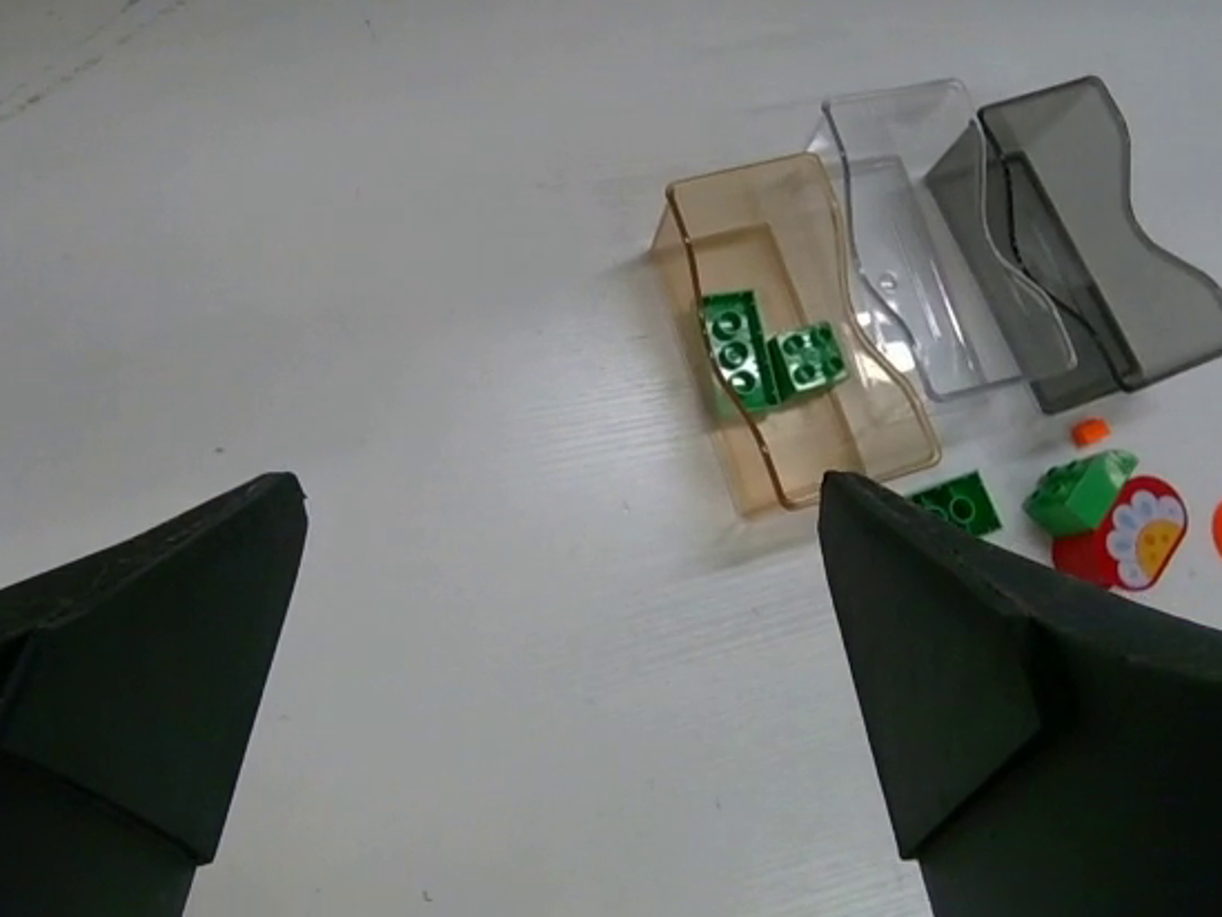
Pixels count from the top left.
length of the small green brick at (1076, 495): 5 centimeters
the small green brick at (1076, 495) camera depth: 43 centimeters
